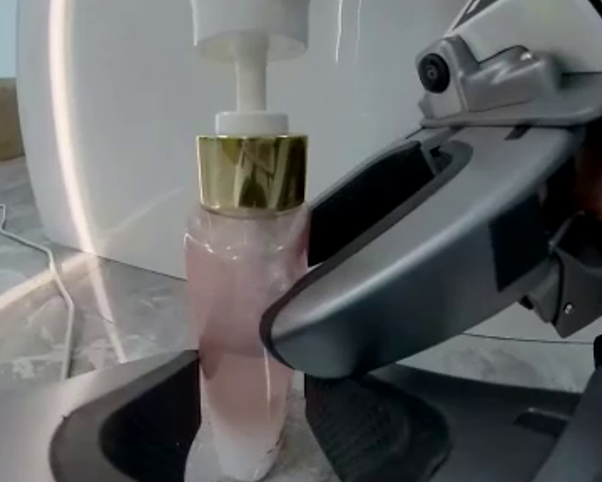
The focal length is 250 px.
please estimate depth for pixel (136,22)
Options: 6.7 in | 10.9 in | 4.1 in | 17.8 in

6.7 in

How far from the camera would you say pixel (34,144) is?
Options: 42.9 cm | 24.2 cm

24.2 cm

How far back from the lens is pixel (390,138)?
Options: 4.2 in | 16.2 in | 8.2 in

8.2 in

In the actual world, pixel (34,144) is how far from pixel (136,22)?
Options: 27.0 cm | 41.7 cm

27.0 cm

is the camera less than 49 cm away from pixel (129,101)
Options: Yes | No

Yes

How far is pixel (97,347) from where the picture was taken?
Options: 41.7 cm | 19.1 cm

19.1 cm

